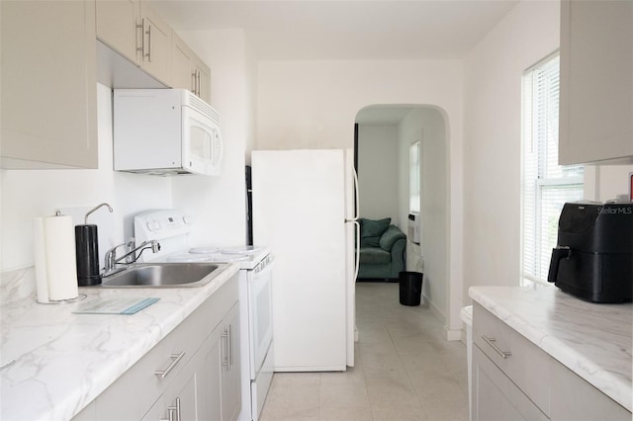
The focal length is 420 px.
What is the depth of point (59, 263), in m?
1.509
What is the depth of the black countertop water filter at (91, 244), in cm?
177.7
